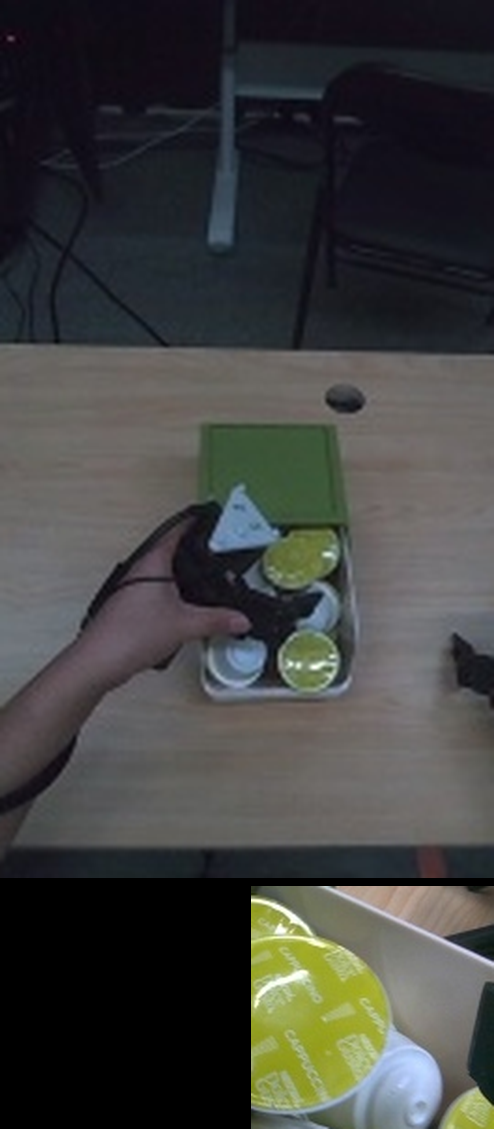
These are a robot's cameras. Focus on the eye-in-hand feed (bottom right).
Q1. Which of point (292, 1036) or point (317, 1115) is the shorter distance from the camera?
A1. Point (292, 1036)

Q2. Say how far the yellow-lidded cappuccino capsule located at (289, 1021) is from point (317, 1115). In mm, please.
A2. 38 mm

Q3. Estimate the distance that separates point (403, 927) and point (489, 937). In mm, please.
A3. 145 mm

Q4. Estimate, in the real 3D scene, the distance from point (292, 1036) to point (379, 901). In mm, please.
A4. 234 mm

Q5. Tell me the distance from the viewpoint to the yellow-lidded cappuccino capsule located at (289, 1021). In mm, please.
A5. 101 mm

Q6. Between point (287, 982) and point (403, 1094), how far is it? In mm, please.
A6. 50 mm

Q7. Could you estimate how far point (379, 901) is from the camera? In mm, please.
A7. 315 mm

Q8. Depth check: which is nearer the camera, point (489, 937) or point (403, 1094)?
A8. Point (403, 1094)

